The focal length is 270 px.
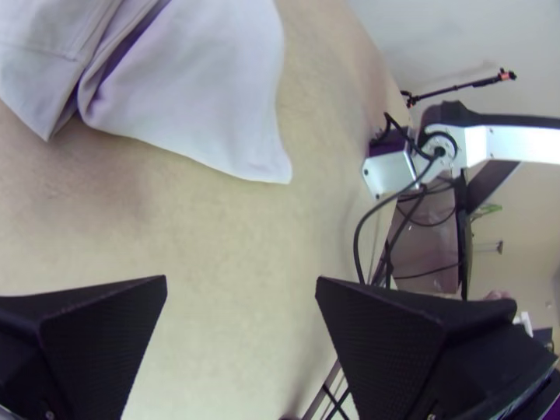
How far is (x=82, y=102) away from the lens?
0.345 feet

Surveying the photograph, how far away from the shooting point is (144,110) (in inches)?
5.47

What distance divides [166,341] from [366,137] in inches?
12.68

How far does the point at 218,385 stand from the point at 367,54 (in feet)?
1.657

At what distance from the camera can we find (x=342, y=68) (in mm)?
317

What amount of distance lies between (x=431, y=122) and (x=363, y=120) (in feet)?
0.340

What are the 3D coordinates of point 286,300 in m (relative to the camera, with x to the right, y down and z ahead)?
(0.007, 0.074, 0.211)

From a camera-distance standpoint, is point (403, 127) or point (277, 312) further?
point (403, 127)

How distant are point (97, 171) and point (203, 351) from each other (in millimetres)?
131

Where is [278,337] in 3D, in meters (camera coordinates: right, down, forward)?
(0.002, 0.105, 0.203)

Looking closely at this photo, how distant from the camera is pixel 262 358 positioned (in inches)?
7.50

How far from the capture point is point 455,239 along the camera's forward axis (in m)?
0.574

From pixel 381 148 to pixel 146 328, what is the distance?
311mm

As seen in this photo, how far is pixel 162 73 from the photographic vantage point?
0.481ft

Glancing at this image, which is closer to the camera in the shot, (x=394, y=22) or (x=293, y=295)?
(x=293, y=295)

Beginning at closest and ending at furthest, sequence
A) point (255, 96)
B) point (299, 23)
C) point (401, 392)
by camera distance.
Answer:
point (401, 392) < point (255, 96) < point (299, 23)

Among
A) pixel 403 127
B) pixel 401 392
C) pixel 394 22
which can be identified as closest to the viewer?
pixel 401 392

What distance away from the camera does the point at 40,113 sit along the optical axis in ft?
0.305

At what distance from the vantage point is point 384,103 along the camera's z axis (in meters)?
0.410

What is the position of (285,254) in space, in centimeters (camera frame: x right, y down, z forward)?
(0.4, 3.6, 21.3)

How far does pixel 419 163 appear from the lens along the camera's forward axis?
0.928ft

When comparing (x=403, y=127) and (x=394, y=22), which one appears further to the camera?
(x=394, y=22)

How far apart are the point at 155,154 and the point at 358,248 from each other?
0.712ft
